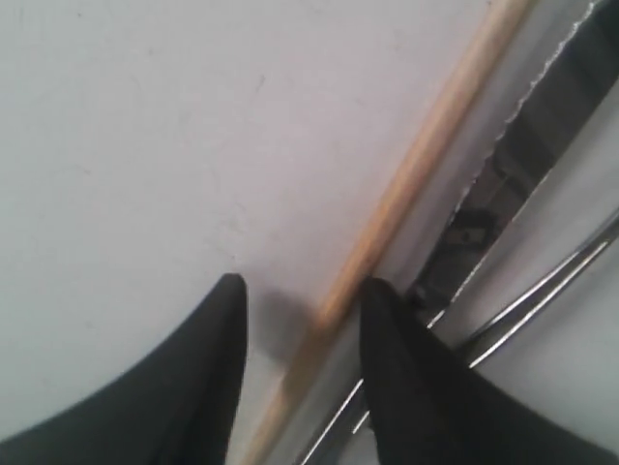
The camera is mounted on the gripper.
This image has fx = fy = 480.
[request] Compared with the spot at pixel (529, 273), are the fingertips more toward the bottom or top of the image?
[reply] bottom
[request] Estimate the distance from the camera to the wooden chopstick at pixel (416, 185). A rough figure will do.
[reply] 13 cm
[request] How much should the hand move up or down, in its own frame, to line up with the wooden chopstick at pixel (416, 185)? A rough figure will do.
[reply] 3 cm up
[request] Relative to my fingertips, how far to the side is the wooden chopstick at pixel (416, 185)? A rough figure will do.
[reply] 3 cm right
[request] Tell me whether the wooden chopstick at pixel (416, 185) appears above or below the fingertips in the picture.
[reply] above
